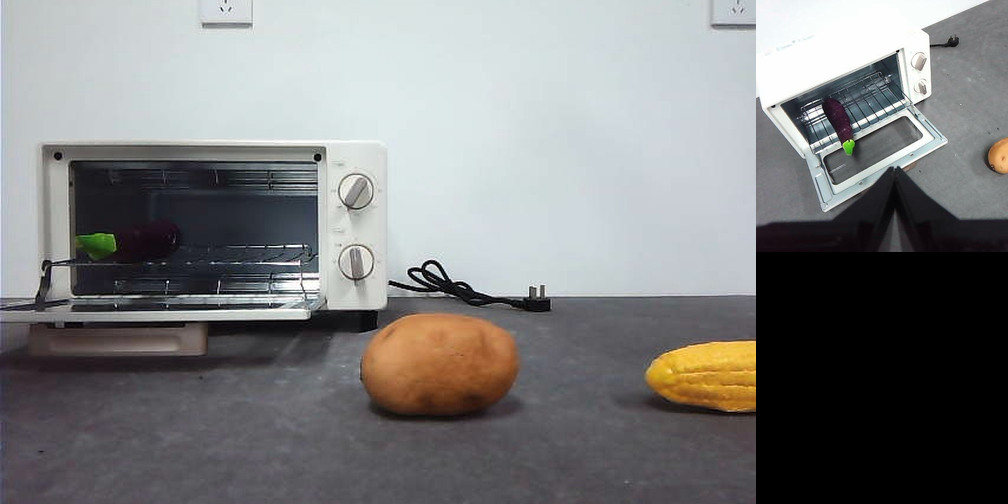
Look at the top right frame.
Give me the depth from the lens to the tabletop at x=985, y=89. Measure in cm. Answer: 64
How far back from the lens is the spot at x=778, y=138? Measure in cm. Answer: 67
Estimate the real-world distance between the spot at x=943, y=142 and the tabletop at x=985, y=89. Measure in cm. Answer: 24
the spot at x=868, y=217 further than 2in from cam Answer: yes
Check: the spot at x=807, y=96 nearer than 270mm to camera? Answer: no
